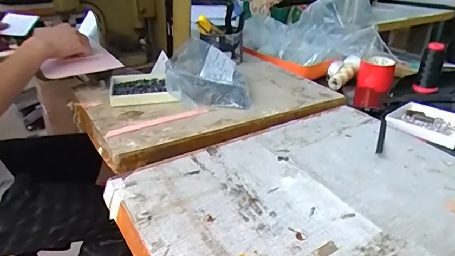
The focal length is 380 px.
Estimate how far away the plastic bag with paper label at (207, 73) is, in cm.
77.0
